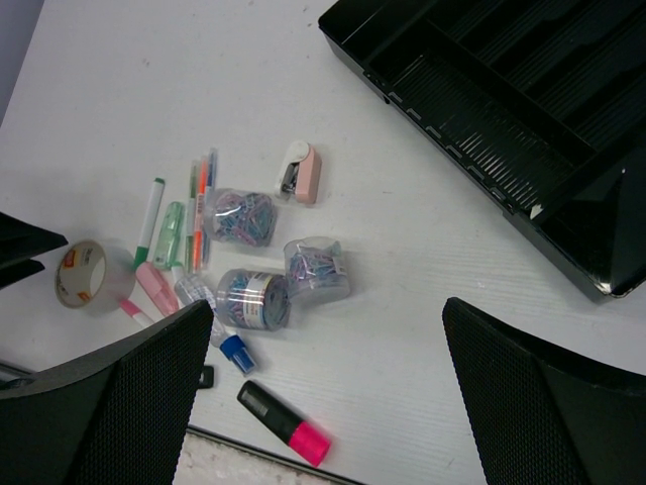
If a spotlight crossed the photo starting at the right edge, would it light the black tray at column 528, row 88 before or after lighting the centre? before
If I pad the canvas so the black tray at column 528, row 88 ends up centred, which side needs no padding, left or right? left
